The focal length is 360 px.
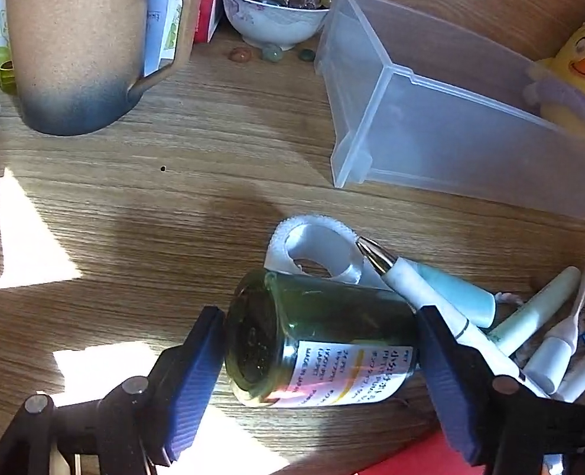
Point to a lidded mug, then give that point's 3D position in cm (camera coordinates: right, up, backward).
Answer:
[84, 35], at (-10.5, 9.7, -13.7)

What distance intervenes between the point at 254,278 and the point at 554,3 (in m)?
0.489

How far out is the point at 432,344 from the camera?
9.3 cm

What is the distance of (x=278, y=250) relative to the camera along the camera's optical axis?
13.7cm

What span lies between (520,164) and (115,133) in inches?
9.98

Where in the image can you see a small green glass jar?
[315,342]

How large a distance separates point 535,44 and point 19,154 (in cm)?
54.9

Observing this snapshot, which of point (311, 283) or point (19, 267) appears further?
point (19, 267)

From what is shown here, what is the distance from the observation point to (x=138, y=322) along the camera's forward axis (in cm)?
13.3

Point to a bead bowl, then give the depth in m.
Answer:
(273, 10), 0.243 m

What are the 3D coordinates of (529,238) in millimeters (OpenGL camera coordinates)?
(166, -3, -216)

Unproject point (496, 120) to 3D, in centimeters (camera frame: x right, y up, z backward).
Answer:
(11.0, 6.3, -16.6)

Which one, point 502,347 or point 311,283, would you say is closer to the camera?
point 311,283

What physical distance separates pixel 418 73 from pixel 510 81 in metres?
0.107

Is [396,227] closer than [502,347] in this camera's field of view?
No

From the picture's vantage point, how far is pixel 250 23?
260mm

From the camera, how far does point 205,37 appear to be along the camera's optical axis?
0.257 m

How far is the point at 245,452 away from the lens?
11.1 centimetres

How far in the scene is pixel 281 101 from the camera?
0.248m

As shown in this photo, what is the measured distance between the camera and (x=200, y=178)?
0.609 ft
